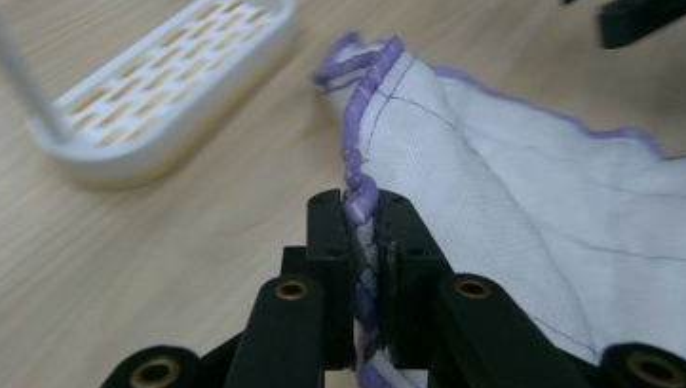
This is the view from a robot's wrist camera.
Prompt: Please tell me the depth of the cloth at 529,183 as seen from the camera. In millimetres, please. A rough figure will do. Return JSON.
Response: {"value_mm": 213}

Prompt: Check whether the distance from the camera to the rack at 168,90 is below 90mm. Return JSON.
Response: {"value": false}

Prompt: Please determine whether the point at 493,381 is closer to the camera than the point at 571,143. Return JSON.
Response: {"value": true}

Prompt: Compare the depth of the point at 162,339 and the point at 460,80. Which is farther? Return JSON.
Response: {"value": "point at 460,80"}

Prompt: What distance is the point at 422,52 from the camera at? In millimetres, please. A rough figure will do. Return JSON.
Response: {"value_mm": 273}

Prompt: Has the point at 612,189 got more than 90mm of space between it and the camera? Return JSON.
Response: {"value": true}

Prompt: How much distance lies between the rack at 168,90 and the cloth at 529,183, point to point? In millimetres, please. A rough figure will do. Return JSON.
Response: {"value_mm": 193}

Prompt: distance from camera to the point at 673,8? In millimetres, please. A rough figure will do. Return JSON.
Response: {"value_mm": 195}

